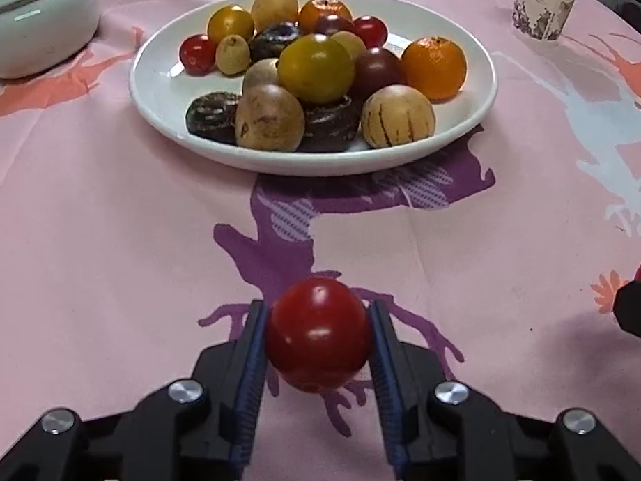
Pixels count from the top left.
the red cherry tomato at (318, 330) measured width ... 0.028 metres
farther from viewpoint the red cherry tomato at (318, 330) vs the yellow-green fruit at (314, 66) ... The yellow-green fruit
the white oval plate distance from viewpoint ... 0.275 metres
